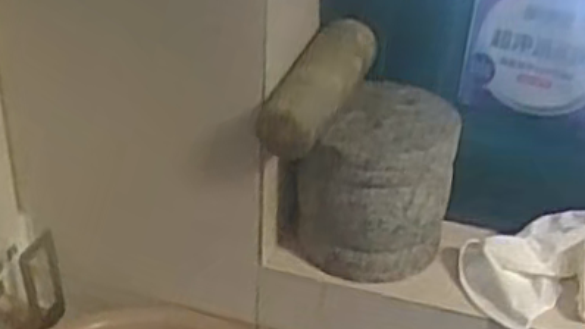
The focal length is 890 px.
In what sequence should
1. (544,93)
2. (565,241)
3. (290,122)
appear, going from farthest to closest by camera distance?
1. (544,93)
2. (565,241)
3. (290,122)

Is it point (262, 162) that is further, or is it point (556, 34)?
point (556, 34)

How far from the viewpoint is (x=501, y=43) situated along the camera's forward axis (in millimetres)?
702

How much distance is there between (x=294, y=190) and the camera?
1.901 feet

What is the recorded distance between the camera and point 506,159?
2.170ft

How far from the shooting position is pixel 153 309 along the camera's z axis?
2.159ft

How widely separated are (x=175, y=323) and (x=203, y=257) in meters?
0.058

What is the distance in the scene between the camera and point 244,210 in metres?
0.602

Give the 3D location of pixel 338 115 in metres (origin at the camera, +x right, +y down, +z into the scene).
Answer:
(0.031, -0.033, 0.598)

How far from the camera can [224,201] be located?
1.986 feet

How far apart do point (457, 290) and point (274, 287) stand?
129mm

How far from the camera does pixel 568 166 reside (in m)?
0.660

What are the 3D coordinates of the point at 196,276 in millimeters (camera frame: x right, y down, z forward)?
(-71, 83, 649)

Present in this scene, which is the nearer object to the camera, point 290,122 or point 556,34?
point 290,122

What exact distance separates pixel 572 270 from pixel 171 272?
288 millimetres

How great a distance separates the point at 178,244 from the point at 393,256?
15.6cm

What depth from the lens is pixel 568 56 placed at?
676 mm

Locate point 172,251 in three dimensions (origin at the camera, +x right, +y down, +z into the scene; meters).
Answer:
(-0.087, 0.064, 0.645)

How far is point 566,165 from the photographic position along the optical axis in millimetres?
661

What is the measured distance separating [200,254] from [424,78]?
65.6cm

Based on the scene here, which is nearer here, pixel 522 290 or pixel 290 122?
pixel 290 122

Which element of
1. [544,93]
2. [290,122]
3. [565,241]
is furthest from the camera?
[544,93]

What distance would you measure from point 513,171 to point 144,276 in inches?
11.28
